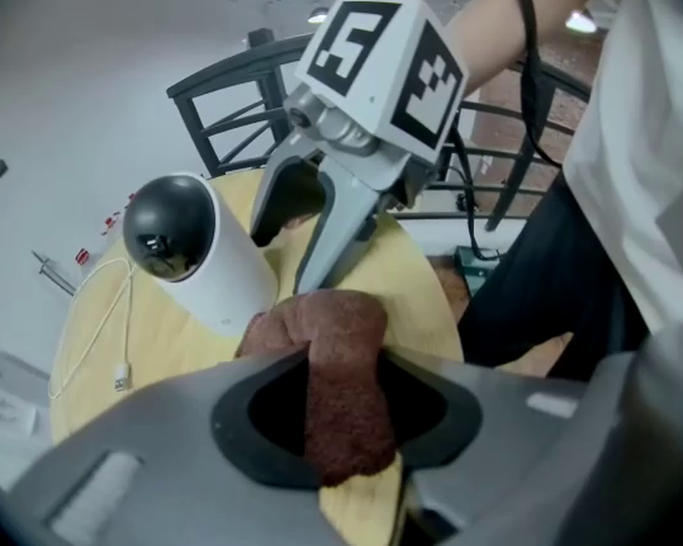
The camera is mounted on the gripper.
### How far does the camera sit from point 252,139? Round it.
89cm

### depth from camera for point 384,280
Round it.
15cm

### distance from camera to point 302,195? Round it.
17cm

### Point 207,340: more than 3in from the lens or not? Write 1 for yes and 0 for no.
1

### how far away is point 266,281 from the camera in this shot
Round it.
14cm

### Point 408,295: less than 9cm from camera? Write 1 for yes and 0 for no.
0

